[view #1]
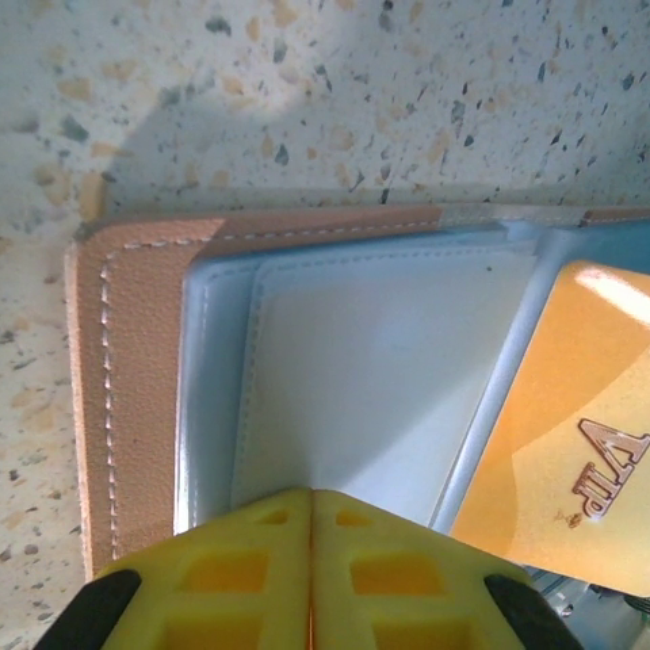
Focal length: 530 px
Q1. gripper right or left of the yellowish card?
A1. Left

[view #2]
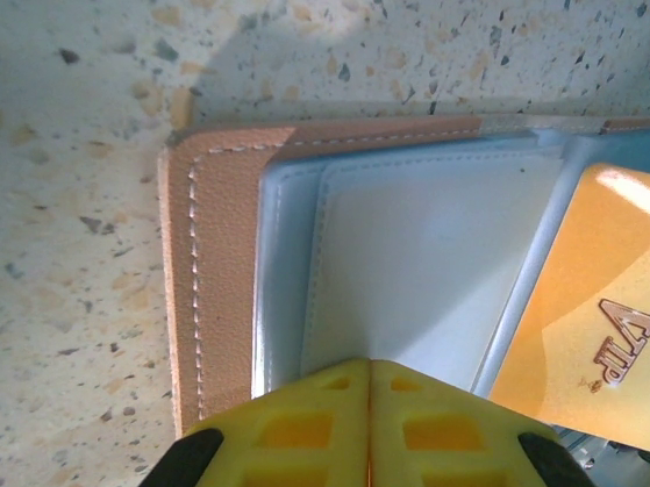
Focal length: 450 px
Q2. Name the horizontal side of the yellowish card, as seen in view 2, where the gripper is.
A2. Left

